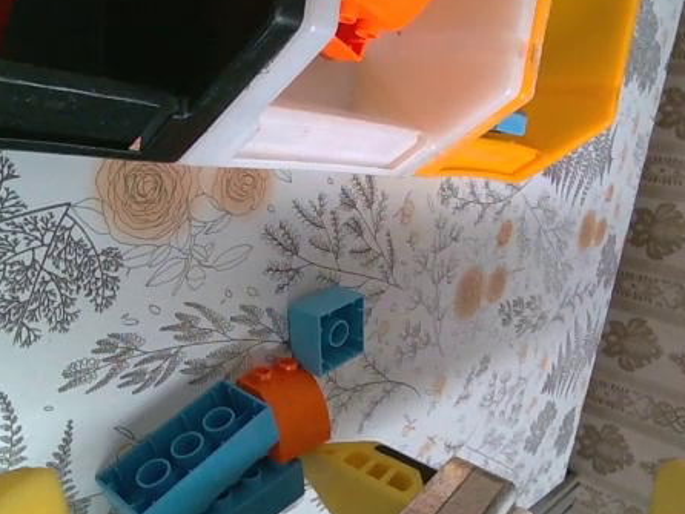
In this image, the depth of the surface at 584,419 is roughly 29.9 inches.
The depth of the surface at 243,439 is 9.1 inches.
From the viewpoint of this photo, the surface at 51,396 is 7.9 inches away.
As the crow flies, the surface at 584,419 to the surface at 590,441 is 1.1 inches.
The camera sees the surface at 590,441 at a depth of 29.6 inches.
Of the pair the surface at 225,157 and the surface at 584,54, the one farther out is the surface at 584,54.
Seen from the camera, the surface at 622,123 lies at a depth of 22.7 inches.
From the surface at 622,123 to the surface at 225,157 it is 19.8 inches.
